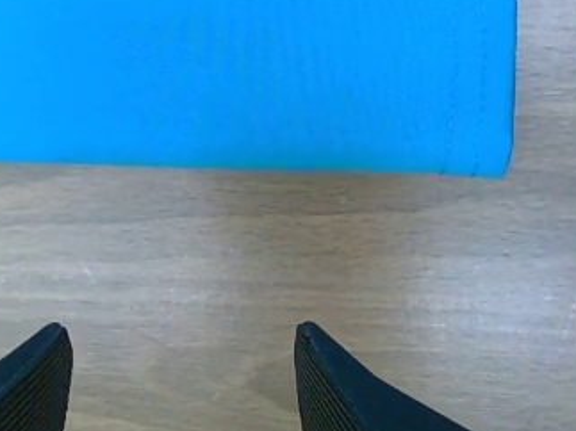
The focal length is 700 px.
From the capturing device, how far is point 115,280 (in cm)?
21.8

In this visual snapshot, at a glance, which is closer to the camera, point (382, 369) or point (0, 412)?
point (0, 412)

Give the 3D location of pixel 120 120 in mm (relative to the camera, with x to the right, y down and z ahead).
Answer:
(-50, -28, 204)

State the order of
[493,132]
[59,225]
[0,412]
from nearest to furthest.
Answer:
[0,412] → [493,132] → [59,225]

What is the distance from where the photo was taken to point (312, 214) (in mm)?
207

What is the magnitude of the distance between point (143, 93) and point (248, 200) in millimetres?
44

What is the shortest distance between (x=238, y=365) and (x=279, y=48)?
0.098 m

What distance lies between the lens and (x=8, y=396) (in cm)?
10.0

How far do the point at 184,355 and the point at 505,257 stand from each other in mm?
101

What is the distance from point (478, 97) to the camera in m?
0.193

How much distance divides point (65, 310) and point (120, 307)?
0.019 metres

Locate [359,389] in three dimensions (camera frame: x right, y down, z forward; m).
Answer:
(0.010, 0.026, 0.106)

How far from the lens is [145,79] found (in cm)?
20.0

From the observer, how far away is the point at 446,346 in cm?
21.3

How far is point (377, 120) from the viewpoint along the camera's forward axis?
197mm

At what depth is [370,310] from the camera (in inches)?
8.36

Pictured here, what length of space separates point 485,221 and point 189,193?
0.085 m

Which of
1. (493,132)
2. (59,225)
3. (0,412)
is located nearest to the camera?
(0,412)

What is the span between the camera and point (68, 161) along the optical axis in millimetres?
208

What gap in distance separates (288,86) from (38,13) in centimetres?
7.5

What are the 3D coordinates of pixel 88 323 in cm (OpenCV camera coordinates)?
(-6.5, 3.5, 22.2)

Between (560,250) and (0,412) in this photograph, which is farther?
(560,250)
